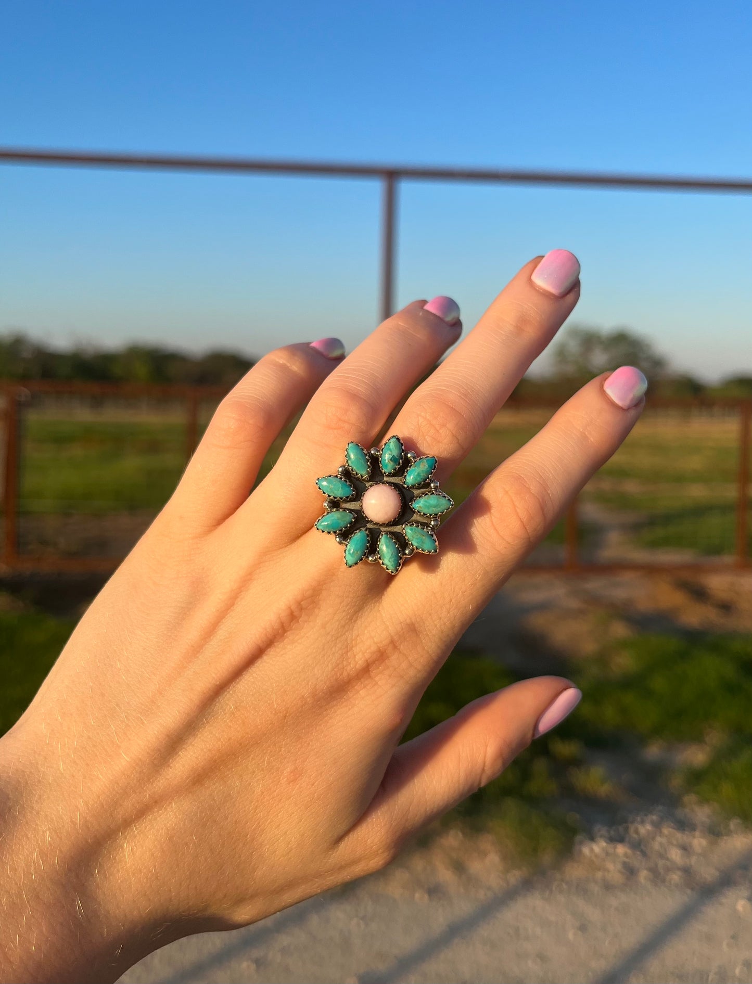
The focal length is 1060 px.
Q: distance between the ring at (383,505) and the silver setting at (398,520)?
around 7 millimeters
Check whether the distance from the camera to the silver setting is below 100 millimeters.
no
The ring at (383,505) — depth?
around 245 millimeters
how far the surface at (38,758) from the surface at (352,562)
around 85 millimeters
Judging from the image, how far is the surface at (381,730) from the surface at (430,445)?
around 70 millimeters
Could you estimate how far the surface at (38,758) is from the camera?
around 244 millimeters
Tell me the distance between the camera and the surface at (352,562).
around 245 millimeters
